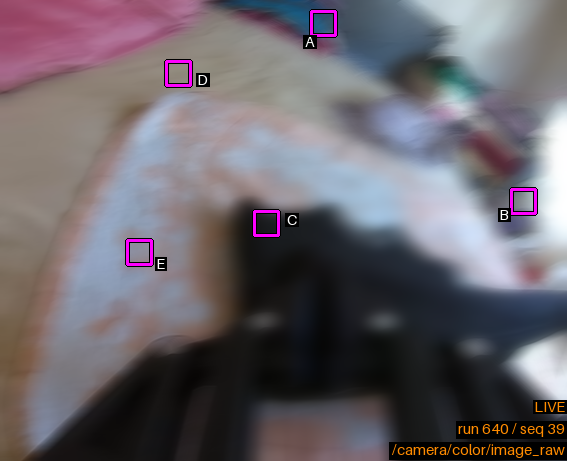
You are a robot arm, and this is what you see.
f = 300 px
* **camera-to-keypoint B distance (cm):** 154.9
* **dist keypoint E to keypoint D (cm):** 46.8
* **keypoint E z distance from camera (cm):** 26.2
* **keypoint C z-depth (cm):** 31.6
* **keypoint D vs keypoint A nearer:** keypoint D
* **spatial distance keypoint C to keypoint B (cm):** 207.6
